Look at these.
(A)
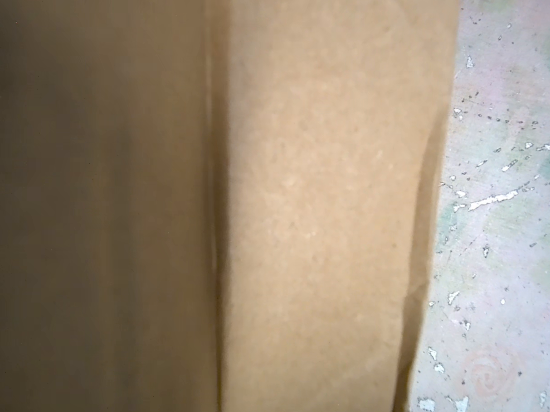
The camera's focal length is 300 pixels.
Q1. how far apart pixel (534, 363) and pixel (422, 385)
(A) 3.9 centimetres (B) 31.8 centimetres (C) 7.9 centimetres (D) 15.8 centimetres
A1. C

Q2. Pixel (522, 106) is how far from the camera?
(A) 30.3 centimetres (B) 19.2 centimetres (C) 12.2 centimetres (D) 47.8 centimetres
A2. B

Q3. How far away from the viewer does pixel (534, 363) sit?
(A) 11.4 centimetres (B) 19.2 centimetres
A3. B

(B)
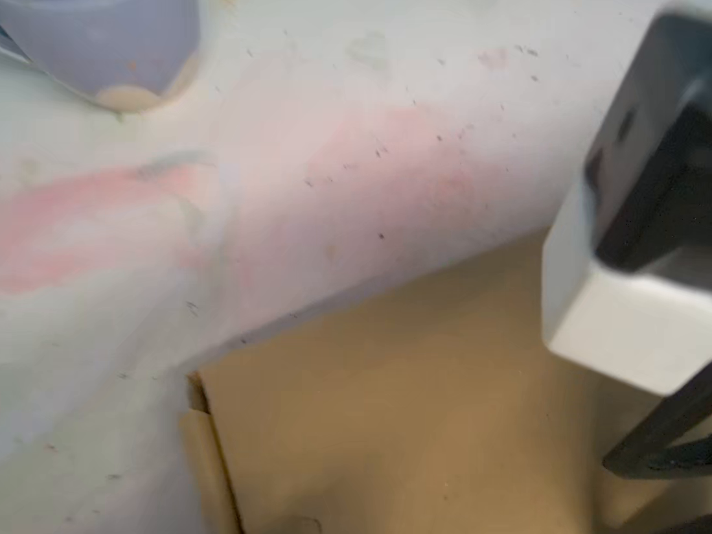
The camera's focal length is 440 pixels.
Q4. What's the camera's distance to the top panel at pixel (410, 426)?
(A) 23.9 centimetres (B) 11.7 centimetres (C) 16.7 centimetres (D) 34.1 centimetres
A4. C

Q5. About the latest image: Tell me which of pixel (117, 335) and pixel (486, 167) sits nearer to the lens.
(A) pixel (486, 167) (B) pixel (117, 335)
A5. B

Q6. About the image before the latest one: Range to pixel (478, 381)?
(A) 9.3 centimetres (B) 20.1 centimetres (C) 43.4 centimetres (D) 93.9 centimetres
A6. B

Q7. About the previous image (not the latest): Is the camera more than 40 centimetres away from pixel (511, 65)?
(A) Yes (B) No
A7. B

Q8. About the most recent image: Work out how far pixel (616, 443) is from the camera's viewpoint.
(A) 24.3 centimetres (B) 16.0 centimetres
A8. B

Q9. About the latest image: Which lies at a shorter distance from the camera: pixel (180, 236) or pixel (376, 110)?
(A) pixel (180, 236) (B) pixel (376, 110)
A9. A

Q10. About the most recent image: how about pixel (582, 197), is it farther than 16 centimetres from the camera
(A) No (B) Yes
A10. A

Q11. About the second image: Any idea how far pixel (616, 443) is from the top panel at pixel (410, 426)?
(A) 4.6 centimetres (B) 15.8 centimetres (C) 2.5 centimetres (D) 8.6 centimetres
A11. D

